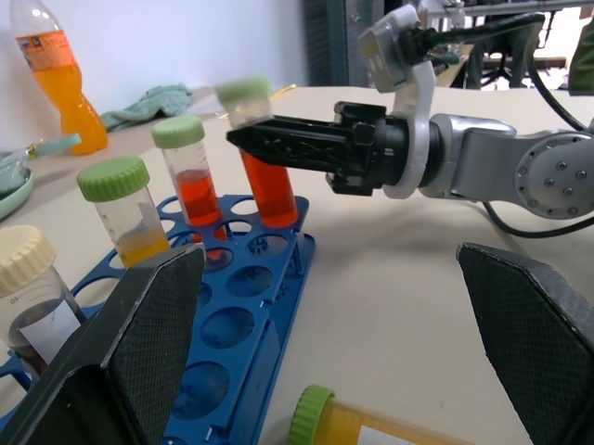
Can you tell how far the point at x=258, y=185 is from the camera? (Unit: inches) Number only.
9.8

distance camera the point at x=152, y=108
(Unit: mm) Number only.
757

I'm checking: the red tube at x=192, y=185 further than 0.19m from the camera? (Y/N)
Y

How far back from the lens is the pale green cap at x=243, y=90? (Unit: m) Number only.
0.224

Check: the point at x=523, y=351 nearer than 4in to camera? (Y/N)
Y

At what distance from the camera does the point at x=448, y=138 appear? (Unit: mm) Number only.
244

